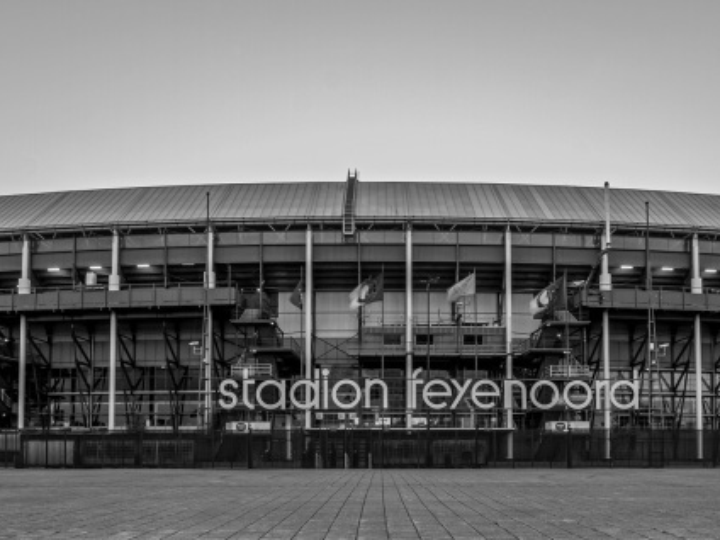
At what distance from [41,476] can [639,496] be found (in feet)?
82.3

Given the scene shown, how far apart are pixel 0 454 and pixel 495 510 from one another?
46.1 metres

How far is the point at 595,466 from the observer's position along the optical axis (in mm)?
61055

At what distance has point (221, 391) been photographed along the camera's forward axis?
75627 mm

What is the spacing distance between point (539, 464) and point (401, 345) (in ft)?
63.2

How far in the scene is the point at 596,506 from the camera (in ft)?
77.9

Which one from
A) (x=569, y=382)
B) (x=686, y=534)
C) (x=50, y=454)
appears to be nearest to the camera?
(x=686, y=534)

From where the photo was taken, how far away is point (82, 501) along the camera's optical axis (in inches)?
1027

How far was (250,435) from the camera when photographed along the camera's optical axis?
60498 millimetres

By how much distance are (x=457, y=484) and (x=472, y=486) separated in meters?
1.61

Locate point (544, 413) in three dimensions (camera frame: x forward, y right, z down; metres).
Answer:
(78.65, 11.34, 8.84)

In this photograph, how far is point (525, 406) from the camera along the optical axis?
252 ft

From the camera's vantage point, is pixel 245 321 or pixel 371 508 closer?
pixel 371 508

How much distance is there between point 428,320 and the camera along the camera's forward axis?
79.4 meters

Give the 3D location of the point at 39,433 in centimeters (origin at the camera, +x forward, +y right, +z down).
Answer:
(6171, -1533, 785)

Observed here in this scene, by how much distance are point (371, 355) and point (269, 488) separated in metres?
45.7

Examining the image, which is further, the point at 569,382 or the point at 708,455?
the point at 569,382

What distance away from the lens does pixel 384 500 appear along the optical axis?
26713 mm

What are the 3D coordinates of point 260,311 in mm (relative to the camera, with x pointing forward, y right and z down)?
(77207, -5969, 2509)

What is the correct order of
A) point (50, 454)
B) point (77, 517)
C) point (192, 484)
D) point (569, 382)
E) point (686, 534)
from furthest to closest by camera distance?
point (569, 382)
point (50, 454)
point (192, 484)
point (77, 517)
point (686, 534)

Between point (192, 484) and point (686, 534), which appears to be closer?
point (686, 534)

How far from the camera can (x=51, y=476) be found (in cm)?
4571

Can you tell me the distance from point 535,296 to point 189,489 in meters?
49.3
